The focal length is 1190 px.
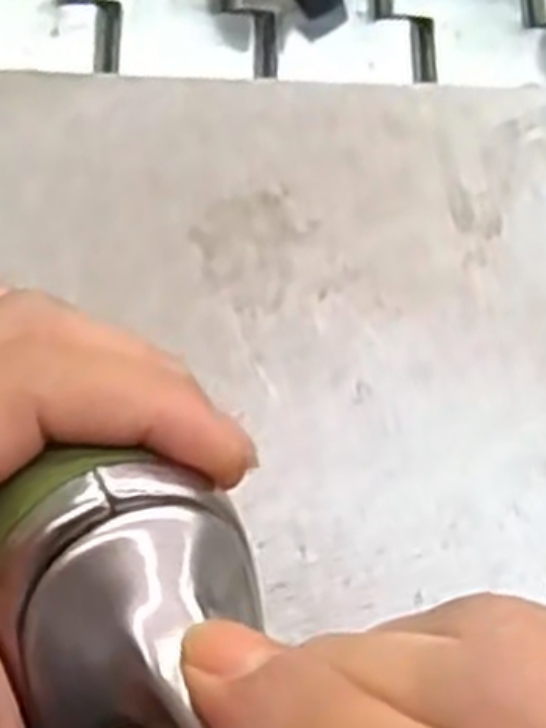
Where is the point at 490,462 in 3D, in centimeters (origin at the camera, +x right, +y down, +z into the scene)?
(6.5, 3.0, 36.6)

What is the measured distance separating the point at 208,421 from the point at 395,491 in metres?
0.153

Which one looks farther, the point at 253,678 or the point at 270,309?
the point at 270,309

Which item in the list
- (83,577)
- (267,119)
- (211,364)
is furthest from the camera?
(267,119)

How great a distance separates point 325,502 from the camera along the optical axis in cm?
35.5

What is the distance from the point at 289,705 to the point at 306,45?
379 millimetres

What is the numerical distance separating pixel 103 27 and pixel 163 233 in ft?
0.460

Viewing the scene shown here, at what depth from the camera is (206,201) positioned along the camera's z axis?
388mm

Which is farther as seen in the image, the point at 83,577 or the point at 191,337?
the point at 191,337

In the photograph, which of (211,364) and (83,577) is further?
(211,364)

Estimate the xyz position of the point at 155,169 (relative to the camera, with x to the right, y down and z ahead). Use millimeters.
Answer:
(-39, -64, 393)

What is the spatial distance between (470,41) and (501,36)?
0.014m

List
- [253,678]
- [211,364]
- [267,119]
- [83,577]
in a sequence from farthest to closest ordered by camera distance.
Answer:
1. [267,119]
2. [211,364]
3. [83,577]
4. [253,678]

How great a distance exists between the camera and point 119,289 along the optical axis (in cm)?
37.3

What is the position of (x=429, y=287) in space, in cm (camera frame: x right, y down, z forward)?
(4.9, -2.4, 38.7)

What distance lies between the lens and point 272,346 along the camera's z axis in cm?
37.2

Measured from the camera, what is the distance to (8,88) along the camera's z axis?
0.397 meters

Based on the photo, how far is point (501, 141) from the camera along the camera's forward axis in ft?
1.364

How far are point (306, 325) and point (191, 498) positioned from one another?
163mm

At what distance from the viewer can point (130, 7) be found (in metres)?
0.487

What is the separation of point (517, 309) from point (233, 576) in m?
0.197

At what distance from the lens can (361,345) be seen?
1.233ft

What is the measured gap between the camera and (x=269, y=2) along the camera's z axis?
50.1cm
